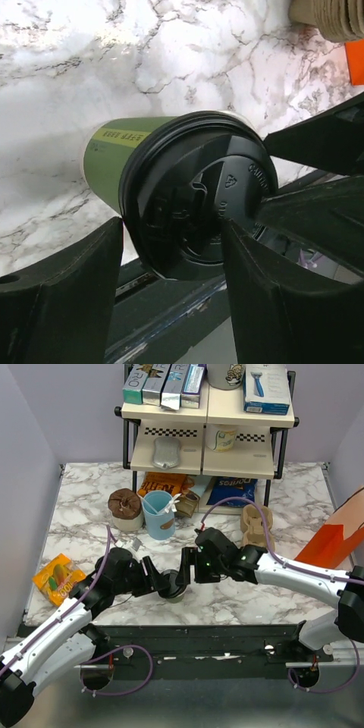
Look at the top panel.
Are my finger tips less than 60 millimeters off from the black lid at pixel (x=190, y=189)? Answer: Yes.
